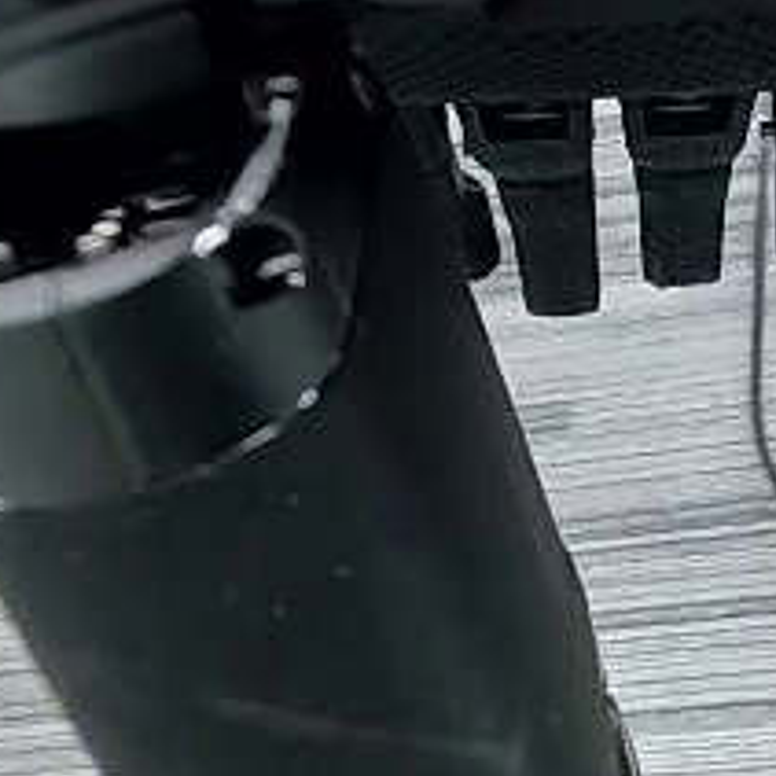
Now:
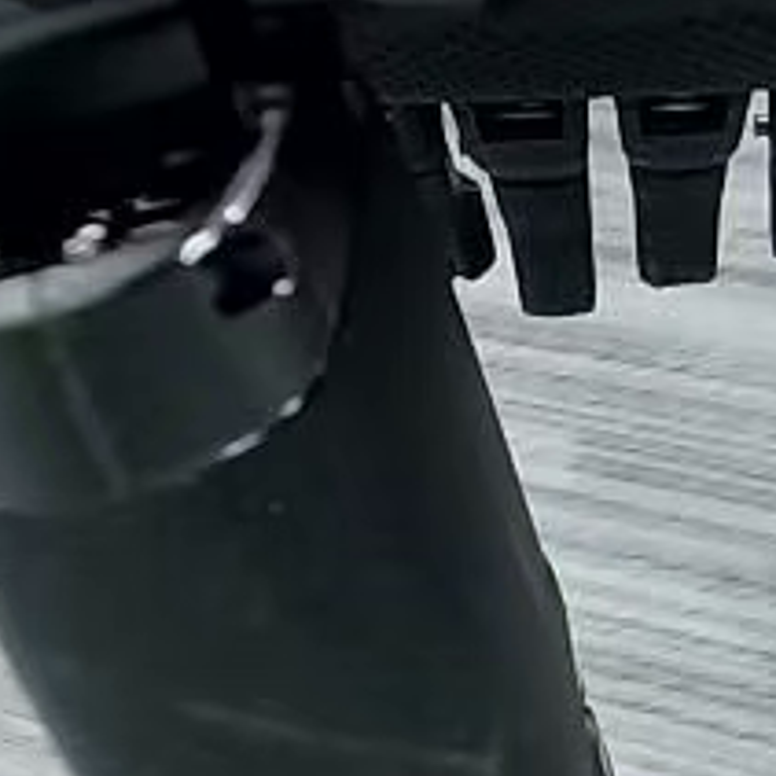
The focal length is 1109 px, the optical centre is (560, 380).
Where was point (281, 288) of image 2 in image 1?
on the gripper
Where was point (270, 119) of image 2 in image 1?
on the gripper
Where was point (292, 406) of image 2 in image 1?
on the gripper
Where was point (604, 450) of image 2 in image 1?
out of view
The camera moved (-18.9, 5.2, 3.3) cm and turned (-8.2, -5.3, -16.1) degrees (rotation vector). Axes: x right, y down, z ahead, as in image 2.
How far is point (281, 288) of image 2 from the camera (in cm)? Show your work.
In image 1: it moves with the camera, so can't triangulate
Depth ≈ 5.5 cm
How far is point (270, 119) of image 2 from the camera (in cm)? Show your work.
In image 1: it moves with the camera, so can't triangulate
Depth ≈ 5.9 cm
